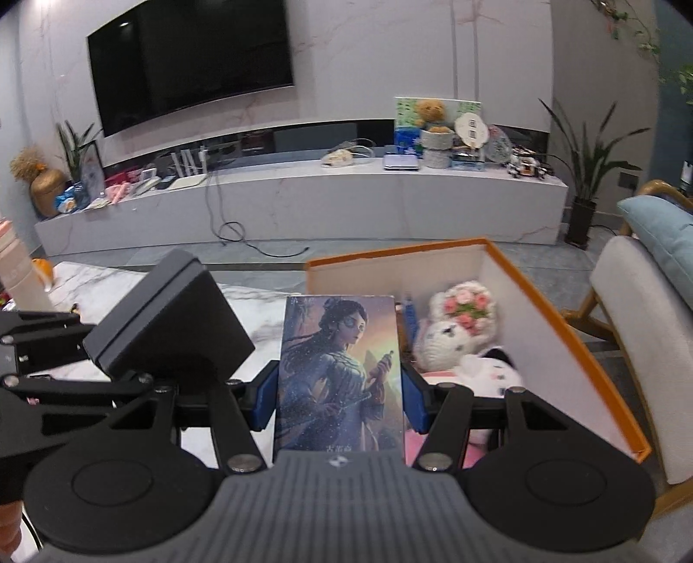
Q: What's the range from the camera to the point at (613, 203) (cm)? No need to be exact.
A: 135
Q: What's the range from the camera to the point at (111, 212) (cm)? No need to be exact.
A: 152
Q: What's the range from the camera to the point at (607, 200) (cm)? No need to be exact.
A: 136
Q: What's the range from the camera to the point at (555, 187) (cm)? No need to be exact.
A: 115
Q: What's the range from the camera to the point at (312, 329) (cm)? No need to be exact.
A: 14
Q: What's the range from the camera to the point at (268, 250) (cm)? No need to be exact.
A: 145
